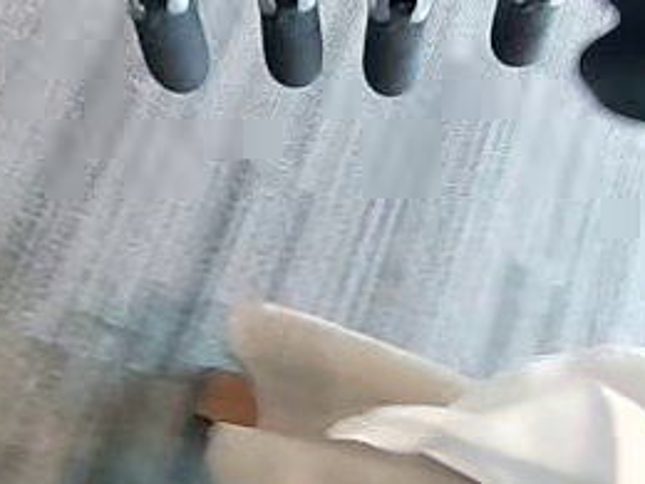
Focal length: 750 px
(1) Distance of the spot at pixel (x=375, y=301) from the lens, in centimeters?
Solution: The spot at pixel (x=375, y=301) sits about 73.6 cm away.
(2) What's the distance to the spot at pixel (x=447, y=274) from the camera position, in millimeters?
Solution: Maybe 789 mm.
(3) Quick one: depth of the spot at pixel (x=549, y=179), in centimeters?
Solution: I'd estimate 88.3 cm.
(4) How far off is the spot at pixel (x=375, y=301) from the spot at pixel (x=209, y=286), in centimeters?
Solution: The distance is about 17.6 cm.
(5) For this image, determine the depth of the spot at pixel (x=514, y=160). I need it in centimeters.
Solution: Estimated at 84.9 cm.
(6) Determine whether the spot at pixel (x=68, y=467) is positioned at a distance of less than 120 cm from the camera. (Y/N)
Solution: Y
